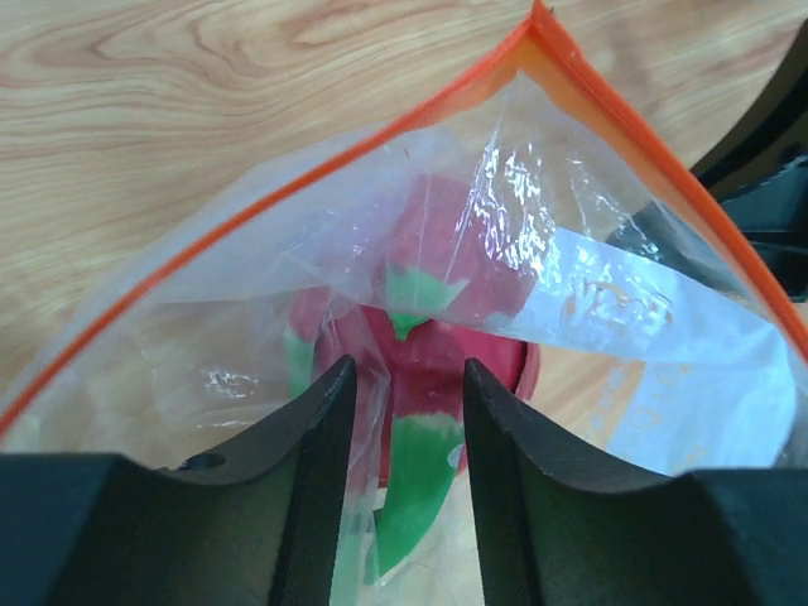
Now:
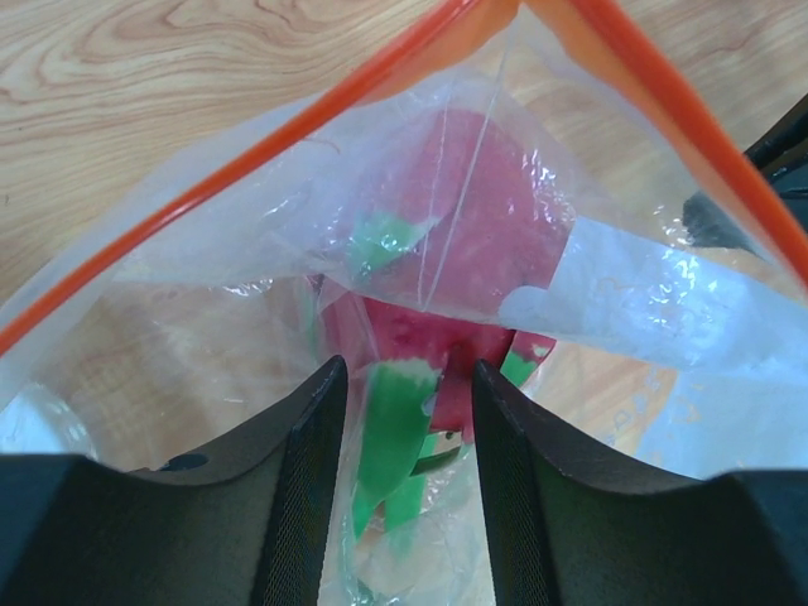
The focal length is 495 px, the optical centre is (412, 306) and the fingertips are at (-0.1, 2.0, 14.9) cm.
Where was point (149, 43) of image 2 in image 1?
[75, 72]
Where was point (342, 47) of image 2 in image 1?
[286, 94]
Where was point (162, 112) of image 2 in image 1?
[88, 147]
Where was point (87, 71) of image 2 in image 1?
[2, 95]
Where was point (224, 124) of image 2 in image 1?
[157, 163]
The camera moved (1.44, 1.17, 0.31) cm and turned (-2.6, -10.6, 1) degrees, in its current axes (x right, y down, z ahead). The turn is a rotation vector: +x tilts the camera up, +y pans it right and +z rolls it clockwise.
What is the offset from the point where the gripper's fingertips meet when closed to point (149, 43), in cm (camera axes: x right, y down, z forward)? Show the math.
Same point in image 1: (75, 72)
Lens distortion: small
Corrected for the turn = (75, 72) rotated by (2.6, 10.6, -1) degrees = (186, 74)
Disparity in x = 186 - 149 = 37 px
Pixels from centre = 186 - 412 = -226 px
Depth = (focal length * move right - pixels from centre * move ahead) / disparity = (495 * 1.44 - (-226) * 0.31) / 37 = (712.8 - (-70.06)) / 37 = 782.86 / 37 = 21.2 cm
Right of the camera ~ -11.5 cm
Down from the camera ~ -11.5 cm
From the fingertips = (right, down, depth) - fingertips = (-11.5, -11.5, 21.2) - (-0.1, 2.0, 14.9) = (-11.4, -13.5, 6.3) cm
Between the fingers? no
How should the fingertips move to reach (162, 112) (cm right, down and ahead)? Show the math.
Same point in image 1: (88, 147)
Lens distortion: small
Corrected for the turn = (88, 147) rotated by (2.6, 10.6, -1) degrees = (200, 143)
Disparity in x = 200 - 162 = 38 px
Pixels from centre = 200 - 412 = -212 px
Depth = (focal length * move right - pixels from centre * move ahead) / disparity = (495 * 1.44 - (-212) * 0.31) / 38 = (712.8 - (-65.72)) / 38 = 778.52 / 38 = 20.5 cm
Right of the camera ~ -10.5 cm
Down from the camera ~ -8.1 cm
From the fingertips = (right, down, depth) - fingertips = (-10.5, -8.1, 20.5) - (-0.1, 2.0, 14.9) = (-10.4, -10.1, 5.6) cm
Between the fingers? no
